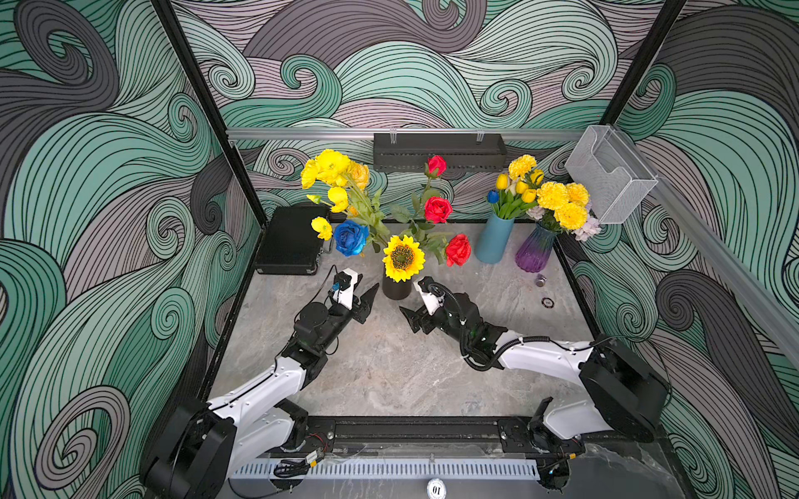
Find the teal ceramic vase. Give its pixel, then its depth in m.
(492, 245), 1.024 m
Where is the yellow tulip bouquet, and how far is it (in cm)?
(507, 200), 89.3 cm
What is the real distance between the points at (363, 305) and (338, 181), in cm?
29.3
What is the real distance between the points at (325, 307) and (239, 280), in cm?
63.3
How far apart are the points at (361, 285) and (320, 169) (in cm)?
53.6
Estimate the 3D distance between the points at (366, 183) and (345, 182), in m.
0.11
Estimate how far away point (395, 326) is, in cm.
94.2
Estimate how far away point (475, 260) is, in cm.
111.9
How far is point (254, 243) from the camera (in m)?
1.22
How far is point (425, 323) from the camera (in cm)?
74.7
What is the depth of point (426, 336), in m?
0.92
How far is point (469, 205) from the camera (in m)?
1.23
